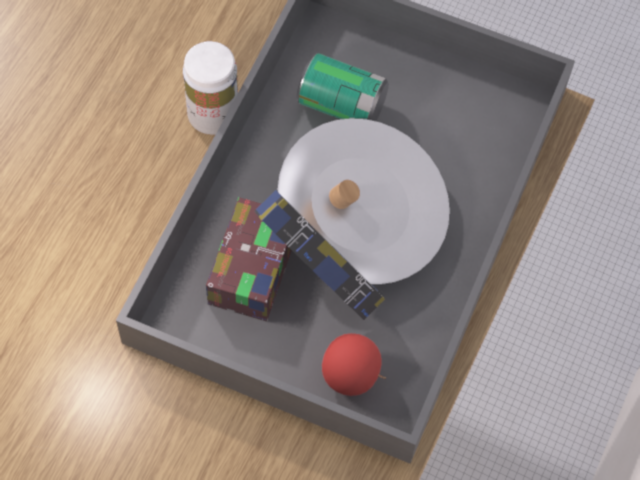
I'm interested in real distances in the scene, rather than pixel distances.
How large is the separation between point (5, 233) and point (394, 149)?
0.532m

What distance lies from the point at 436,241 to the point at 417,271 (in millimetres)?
54

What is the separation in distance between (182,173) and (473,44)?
1.467 ft

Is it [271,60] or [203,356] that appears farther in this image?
[271,60]

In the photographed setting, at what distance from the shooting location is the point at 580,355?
2727 mm

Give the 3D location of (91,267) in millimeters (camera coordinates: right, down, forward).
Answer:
(-301, 36, 1892)

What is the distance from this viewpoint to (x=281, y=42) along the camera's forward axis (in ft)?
6.614

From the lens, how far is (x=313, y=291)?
6.174ft

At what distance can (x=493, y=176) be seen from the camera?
1966 millimetres

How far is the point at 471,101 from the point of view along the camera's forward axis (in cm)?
201.9

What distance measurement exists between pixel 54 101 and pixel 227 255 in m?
0.372

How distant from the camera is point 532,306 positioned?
277.0cm

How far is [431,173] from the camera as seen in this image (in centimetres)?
192.8

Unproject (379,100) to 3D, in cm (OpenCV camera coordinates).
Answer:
(8.1, -19.0, 195.1)

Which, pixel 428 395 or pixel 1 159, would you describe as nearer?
pixel 428 395

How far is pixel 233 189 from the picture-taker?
6.384 ft

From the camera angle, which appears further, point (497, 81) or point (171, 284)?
point (497, 81)

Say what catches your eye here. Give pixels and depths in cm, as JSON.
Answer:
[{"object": "can", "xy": [341, 89], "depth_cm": 194.0}]
